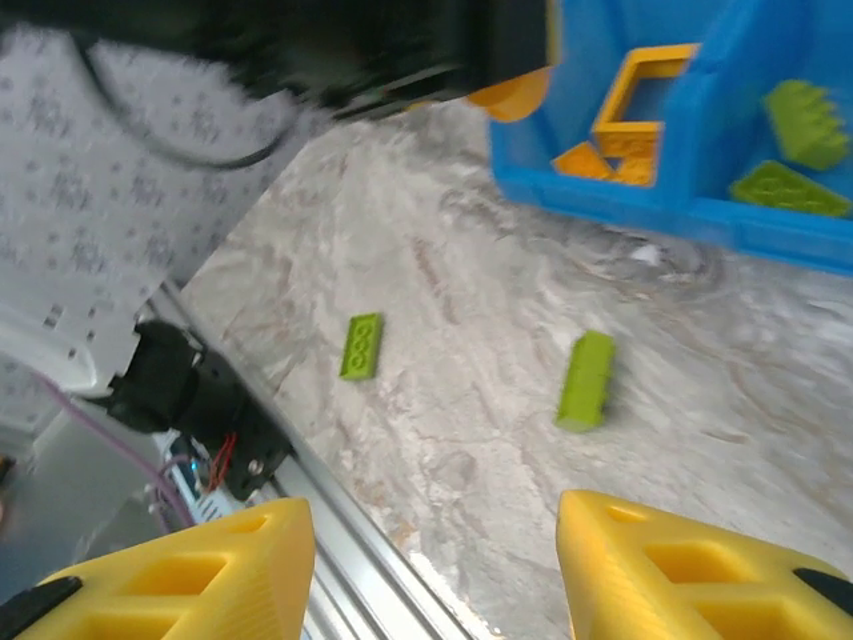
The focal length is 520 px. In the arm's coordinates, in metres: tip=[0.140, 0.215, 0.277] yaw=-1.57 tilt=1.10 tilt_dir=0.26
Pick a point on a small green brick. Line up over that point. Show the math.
Small green brick: at (584, 392)
Going straight down, the gripper lands at: (652, 615)
Error right in the picture ≈ -0.007 m
Error up in the picture ≈ 0.125 m
Picture right, in the arm's axes = (cos(yaw), sin(yaw)) = (cos(-1.57), sin(-1.57)) = (0.001, -1.000)
Picture up, in the arm's axes = (-sin(yaw), cos(yaw)) = (1.000, 0.001)
Move = error right · picture right + error up · picture up = -0.007 · (0.001, -1.000) + 0.125 · (1.000, 0.001) = (0.125, 0.007) m
Target = tip + move = (0.140, 0.215) + (0.125, 0.007) = (0.265, 0.222) m
Distance to move = √(0.125² + 0.007²) = 0.125 m
Already lined up (within 0.02 m)? 0.125 ≥ 0.02, so no
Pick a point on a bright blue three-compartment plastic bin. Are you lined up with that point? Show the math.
Bright blue three-compartment plastic bin: at (760, 43)
Going straight down, the gripper lands at: (652, 615)
Error right in the picture ≈ 0.158 m
Error up in the picture ≈ 0.313 m
Picture right, in the arm's axes = (cos(yaw), sin(yaw)) = (cos(-1.57), sin(-1.57)) = (0.001, -1.000)
Picture up, in the arm's axes = (-sin(yaw), cos(yaw)) = (1.000, 0.001)
Move = error right · picture right + error up · picture up = 0.158 · (0.001, -1.000) + 0.313 · (1.000, 0.001) = (0.313, -0.158) m
Target = tip + move = (0.140, 0.215) + (0.313, -0.158) = (0.453, 0.057) m
Distance to move = √(0.313² + (-0.158)²) = 0.351 m
Lined up (within 0.02 m)? 0.351 ≥ 0.02, so no
